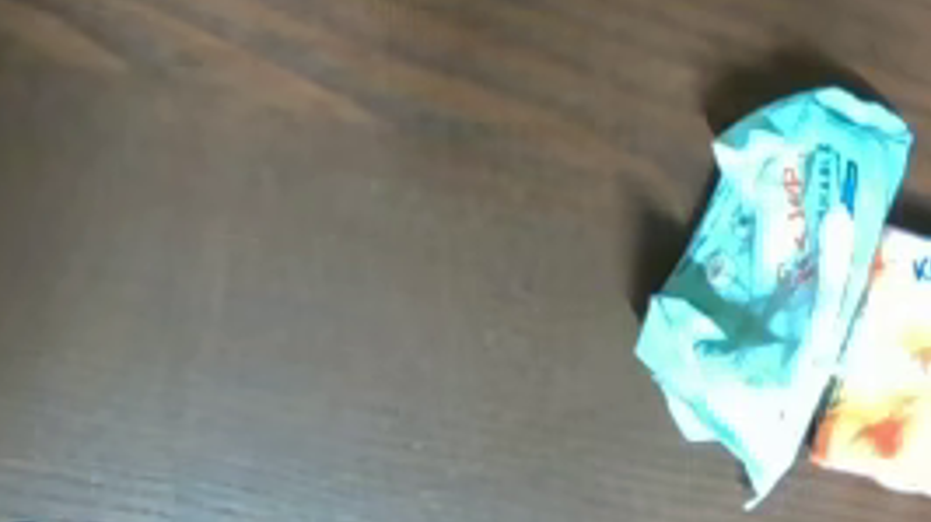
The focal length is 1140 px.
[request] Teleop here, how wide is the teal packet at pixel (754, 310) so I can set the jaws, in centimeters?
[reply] About 4.9 centimeters
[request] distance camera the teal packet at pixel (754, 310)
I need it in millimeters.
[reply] About 319 millimeters
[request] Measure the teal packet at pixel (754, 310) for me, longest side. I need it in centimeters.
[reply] About 10.8 centimeters
